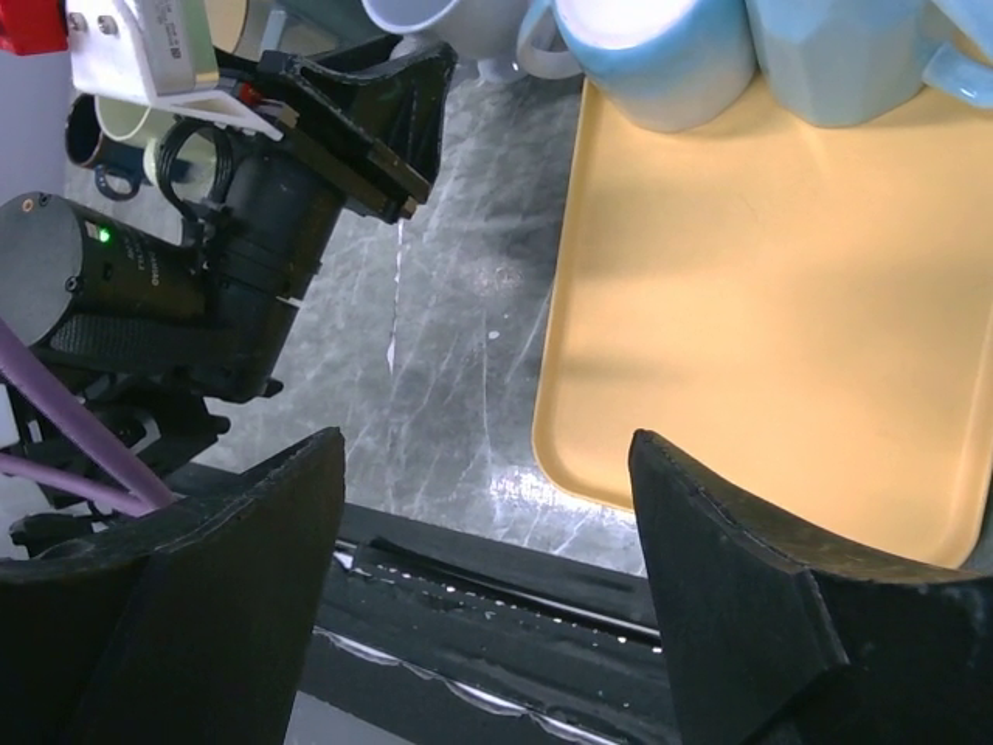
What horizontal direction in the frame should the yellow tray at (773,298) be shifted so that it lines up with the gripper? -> Left.
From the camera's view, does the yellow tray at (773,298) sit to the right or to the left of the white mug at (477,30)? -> Right.
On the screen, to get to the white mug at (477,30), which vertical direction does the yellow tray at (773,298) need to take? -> Up.
